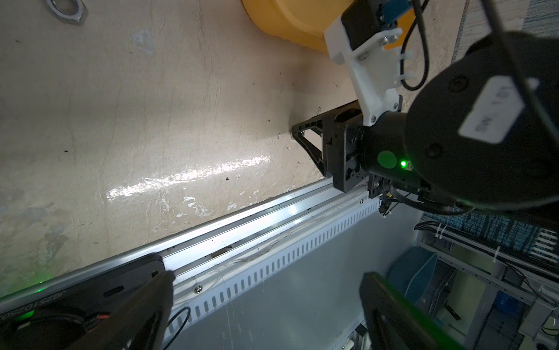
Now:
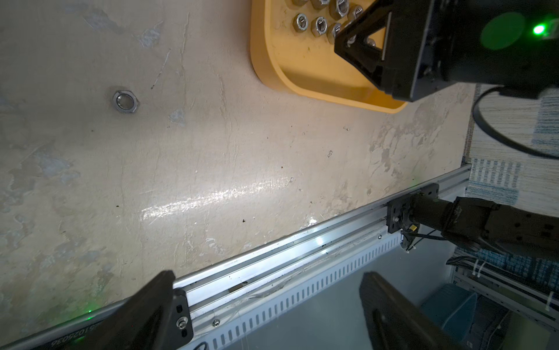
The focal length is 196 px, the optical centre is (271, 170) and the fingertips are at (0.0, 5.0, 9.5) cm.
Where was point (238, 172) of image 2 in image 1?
[220, 122]
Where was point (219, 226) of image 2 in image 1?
[199, 183]
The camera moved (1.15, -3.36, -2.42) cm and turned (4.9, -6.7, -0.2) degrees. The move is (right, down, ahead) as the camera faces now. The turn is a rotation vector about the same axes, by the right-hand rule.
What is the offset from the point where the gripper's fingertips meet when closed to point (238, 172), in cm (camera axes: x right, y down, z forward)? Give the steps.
Same point in image 1: (220, 122)
Lens distortion: small, but non-square pixels can throw off triangulation
Estimated depth ≈ 24.6 cm
Right of the camera = (x - centre x) × depth / focal length = (238 - 271) × 24.6 / 196 = -4.1 cm
Down from the camera = (y - centre y) × depth / focal length = (172 - 170) × 24.6 / 196 = 0.3 cm
Offset = (right, down, depth) - fingertips = (-4.1, 0.3, 24.6) - (0.0, 5.0, 9.5) = (-4.1, -4.7, 15.1) cm
Between the fingers? no
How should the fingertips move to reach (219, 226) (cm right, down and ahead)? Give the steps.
Same point in image 1: (199, 183)
Lens distortion: small, but non-square pixels can throw off triangulation
Estimated depth ≈ 24.8 cm
Right of the camera ≈ -6.6 cm
Down from the camera ≈ 6.6 cm
Offset = (right, down, depth) - fingertips = (-6.6, 6.6, 24.8) - (0.0, 5.0, 9.5) = (-6.6, 1.6, 15.3) cm
Between the fingers? no
